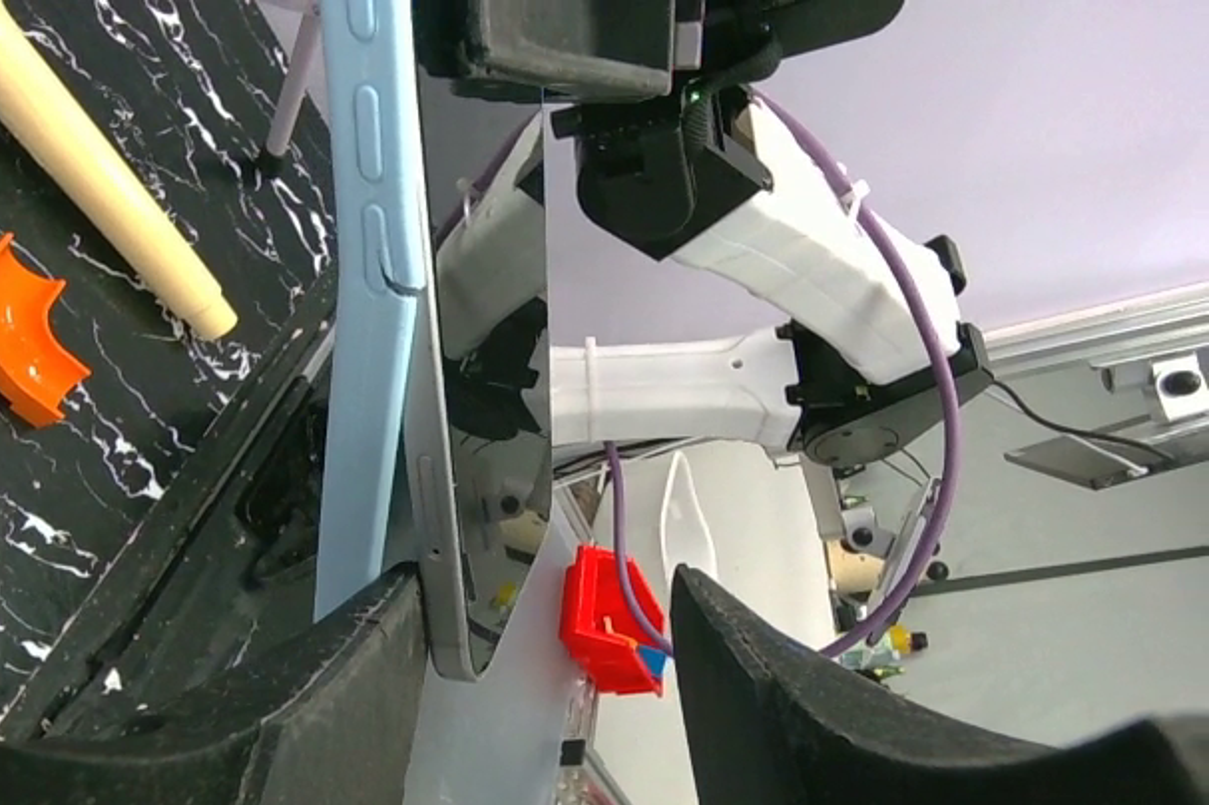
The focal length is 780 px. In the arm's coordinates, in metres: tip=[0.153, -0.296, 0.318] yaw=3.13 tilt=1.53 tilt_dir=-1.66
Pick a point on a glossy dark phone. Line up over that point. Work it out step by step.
Glossy dark phone: at (483, 399)
Where the gripper would land: (488, 592)
Offset right in the image ~ -0.024 m
Offset up in the image ~ 0.027 m
Image right, in the arm's axes = (cos(yaw), sin(yaw)) = (cos(3.13), sin(3.13)) = (-1.000, 0.012)
Image up, in the arm's axes = (-sin(yaw), cos(yaw)) = (-0.012, -1.000)
Move = offset right * image right + offset up * image up = -0.024 * (-1.000, 0.012) + 0.027 * (-0.012, -1.000) = (0.024, -0.027) m
Goal = tip + move = (0.153, -0.296) + (0.024, -0.027) = (0.177, -0.323) m
Distance to move = sqrt(0.024**2 + (-0.027)**2) = 0.036 m
Lined up already (within 0.02 m)? 0.036 >= 0.02, so no
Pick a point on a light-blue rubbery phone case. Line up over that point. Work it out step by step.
Light-blue rubbery phone case: at (369, 299)
Where the gripper would land: (488, 592)
Offset right in the image ~ -0.061 m
Offset up in the image ~ 0.016 m
Image right, in the arm's axes = (cos(yaw), sin(yaw)) = (cos(3.13), sin(3.13)) = (-1.000, 0.012)
Image up, in the arm's axes = (-sin(yaw), cos(yaw)) = (-0.012, -1.000)
Move = offset right * image right + offset up * image up = -0.061 * (-1.000, 0.012) + 0.016 * (-0.012, -1.000) = (0.061, -0.017) m
Goal = tip + move = (0.153, -0.296) + (0.061, -0.017) = (0.214, -0.313) m
Distance to move = sqrt(0.061**2 + (-0.017)**2) = 0.063 m
Lined up already (within 0.02 m)? 0.063 >= 0.02, so no
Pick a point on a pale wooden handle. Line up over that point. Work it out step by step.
Pale wooden handle: at (84, 170)
Where the gripper would land: (488, 592)
Offset right in the image ~ -0.012 m
Offset up in the image ~ 0.281 m
Image right, in the arm's axes = (cos(yaw), sin(yaw)) = (cos(3.13), sin(3.13)) = (-1.000, 0.012)
Image up, in the arm's axes = (-sin(yaw), cos(yaw)) = (-0.012, -1.000)
Move = offset right * image right + offset up * image up = -0.012 * (-1.000, 0.012) + 0.281 * (-0.012, -1.000) = (0.009, -0.281) m
Goal = tip + move = (0.153, -0.296) + (0.009, -0.281) = (0.162, -0.577) m
Distance to move = sqrt(0.009**2 + (-0.281)**2) = 0.281 m
Lined up already (within 0.02 m)? 0.281 >= 0.02, so no
